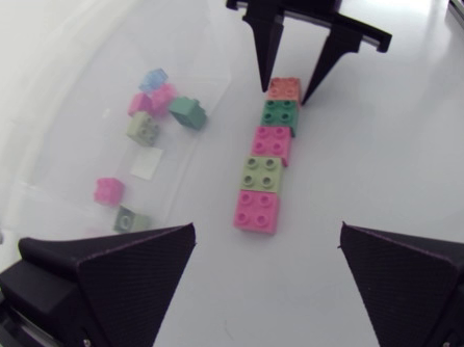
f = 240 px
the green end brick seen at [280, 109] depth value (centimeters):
22.5
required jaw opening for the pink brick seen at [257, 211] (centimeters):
3.3
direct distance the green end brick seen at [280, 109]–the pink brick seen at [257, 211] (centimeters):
10.2
